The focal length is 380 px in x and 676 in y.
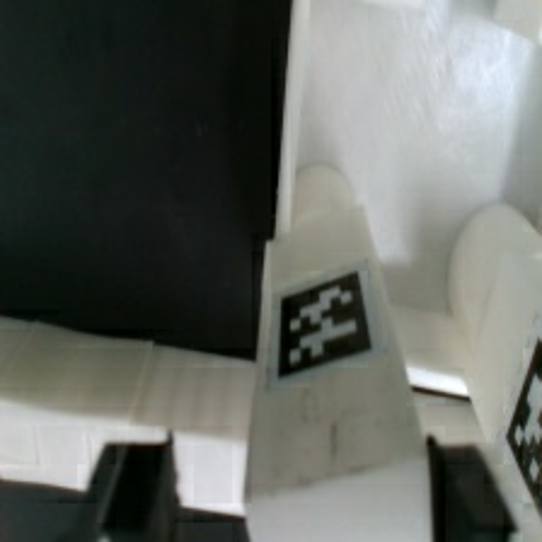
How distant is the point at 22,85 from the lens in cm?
13.8

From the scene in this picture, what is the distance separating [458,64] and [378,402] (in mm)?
93

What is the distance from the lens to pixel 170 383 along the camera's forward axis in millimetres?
151

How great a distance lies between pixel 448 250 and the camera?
0.15 m

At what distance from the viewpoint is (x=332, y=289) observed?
0.315 feet

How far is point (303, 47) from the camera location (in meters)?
0.11

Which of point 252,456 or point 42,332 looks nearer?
point 252,456

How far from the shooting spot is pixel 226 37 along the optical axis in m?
0.13

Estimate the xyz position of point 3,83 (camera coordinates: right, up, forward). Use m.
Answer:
(-0.098, 0.037, 0.138)

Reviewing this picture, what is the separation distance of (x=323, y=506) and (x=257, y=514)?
0.46 inches

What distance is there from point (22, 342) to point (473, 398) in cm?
17.1

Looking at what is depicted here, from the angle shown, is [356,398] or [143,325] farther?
[143,325]

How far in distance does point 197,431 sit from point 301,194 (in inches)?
2.41

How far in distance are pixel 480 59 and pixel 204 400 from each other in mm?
121

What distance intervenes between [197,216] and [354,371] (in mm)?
88

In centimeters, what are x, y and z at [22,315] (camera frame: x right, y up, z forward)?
(-10.6, -1.2, 16.2)

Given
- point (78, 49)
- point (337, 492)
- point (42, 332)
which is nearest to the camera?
point (337, 492)

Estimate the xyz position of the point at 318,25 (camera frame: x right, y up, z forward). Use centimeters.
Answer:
(1.5, 4.6, 13.1)

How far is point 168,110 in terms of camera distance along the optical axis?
0.457 ft

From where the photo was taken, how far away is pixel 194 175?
145 mm

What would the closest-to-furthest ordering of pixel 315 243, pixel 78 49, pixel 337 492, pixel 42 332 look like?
pixel 337 492 → pixel 315 243 → pixel 78 49 → pixel 42 332

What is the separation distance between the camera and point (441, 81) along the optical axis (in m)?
0.14

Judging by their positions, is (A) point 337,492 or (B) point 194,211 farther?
(B) point 194,211
